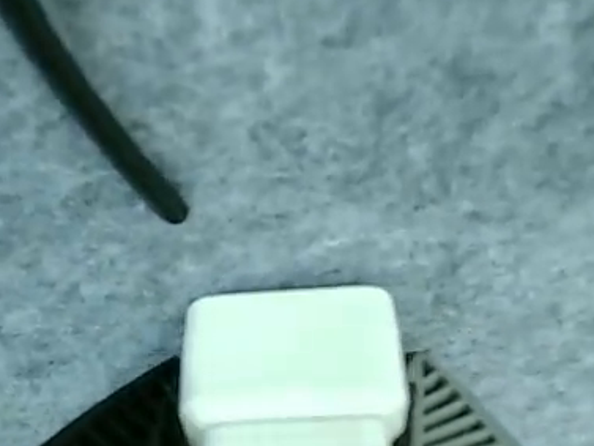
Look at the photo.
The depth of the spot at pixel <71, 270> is 3.8 in.
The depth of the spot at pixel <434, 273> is 4.2 in.
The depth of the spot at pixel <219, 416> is 3.8 in.
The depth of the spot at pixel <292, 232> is 3.9 in.
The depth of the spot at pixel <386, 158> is 3.6 in.
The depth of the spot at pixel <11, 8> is 2.7 in.
